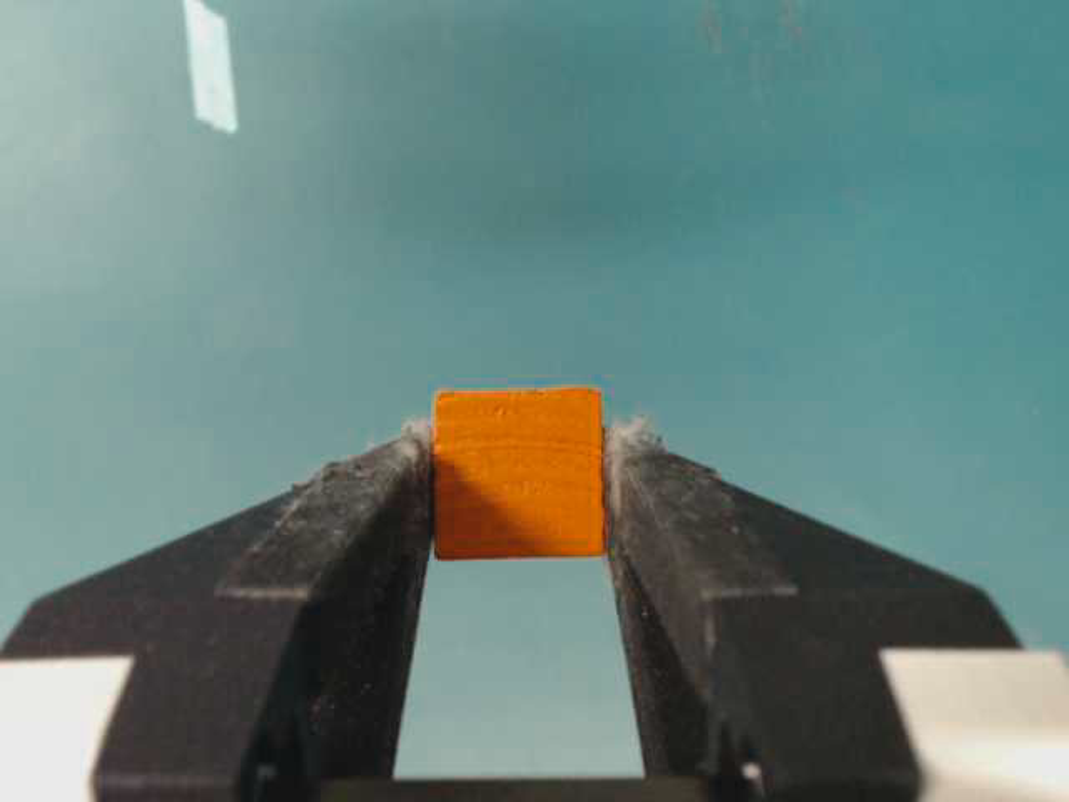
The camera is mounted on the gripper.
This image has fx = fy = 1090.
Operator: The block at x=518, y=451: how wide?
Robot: Around 0.8 inches.
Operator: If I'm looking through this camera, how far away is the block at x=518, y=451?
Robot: Around 5.4 inches.
